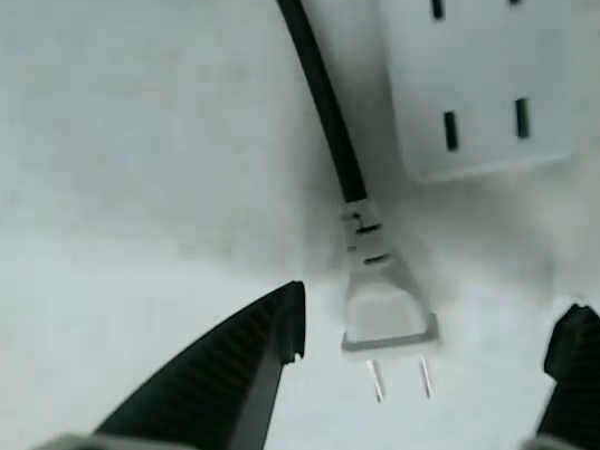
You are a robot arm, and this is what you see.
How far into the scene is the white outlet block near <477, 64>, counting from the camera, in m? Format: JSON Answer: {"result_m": 0.087}
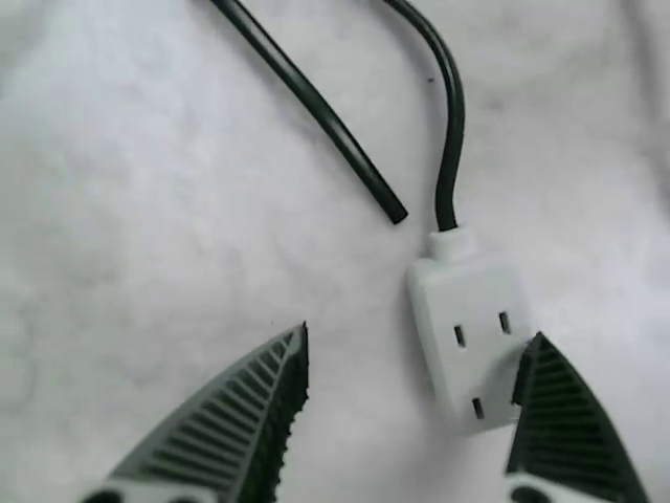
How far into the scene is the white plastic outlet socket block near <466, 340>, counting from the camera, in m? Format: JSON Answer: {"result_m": 0.125}
